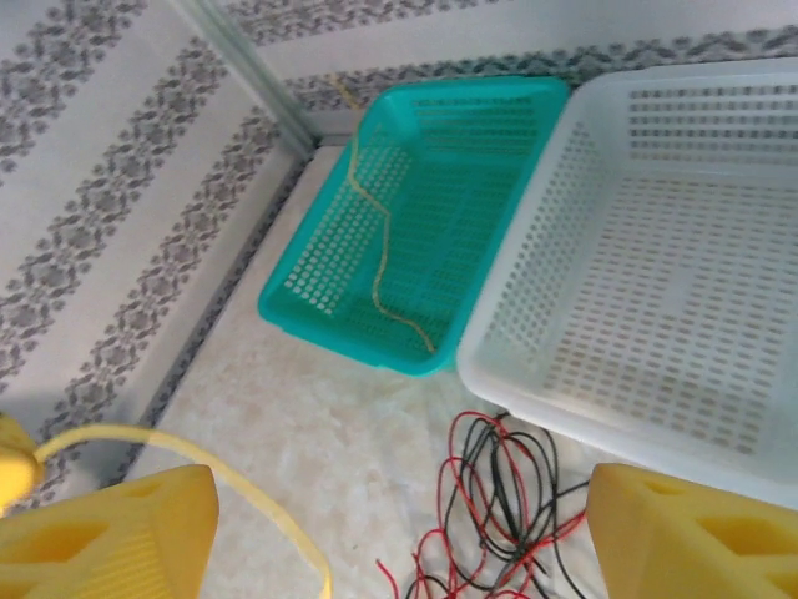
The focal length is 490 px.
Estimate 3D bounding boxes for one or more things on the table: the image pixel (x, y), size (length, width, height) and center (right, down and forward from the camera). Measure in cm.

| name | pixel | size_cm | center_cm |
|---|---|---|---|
| teal plastic basket | [451, 164] | [34.7, 25.7, 10.7] | [2.7, -7.9, 57.3] |

